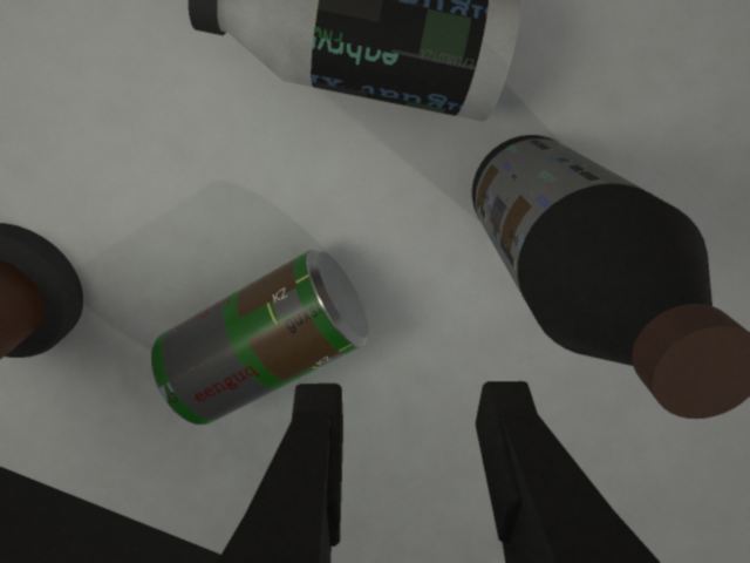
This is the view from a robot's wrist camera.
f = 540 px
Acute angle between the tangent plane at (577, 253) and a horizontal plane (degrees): 64°
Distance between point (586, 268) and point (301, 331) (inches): 6 inches
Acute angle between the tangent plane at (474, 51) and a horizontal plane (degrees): 2°
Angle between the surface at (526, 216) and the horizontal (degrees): 90°
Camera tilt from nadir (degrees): 24°
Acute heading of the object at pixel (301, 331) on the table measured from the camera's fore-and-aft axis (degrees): 59°
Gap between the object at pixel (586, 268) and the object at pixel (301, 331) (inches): 4 inches
